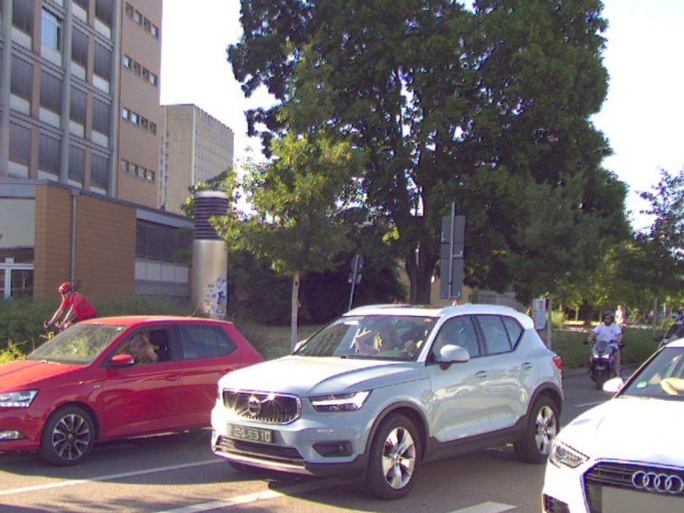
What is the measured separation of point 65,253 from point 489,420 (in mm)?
21747

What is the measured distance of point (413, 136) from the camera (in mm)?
33630

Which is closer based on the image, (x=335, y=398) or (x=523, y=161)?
(x=335, y=398)

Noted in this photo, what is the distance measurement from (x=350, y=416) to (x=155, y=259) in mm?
28813

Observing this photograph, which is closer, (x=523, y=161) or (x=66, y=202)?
(x=66, y=202)

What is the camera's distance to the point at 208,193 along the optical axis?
2229cm

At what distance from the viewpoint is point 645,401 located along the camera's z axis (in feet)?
19.2

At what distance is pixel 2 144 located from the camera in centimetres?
4403

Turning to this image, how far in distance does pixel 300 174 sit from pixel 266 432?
8.06m

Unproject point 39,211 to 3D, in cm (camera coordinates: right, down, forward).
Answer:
(-961, -140, 2621)

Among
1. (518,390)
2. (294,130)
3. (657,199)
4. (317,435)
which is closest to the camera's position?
(317,435)

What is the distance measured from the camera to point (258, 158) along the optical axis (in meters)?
15.4

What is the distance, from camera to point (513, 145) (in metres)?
34.5

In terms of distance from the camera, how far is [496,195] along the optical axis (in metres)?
33.2

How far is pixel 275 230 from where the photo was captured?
16121 mm

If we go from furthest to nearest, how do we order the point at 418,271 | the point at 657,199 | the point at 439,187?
the point at 418,271
the point at 657,199
the point at 439,187

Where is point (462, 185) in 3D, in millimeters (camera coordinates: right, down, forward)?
(4411, -2540, 33203)

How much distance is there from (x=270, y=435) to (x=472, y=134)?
29.4 meters

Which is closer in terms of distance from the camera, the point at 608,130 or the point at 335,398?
the point at 335,398

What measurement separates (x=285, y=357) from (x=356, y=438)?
1293mm

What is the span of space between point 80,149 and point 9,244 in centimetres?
2613

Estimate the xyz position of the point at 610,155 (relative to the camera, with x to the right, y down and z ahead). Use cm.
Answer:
(1090, -393, 3751)

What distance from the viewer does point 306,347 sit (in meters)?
8.73
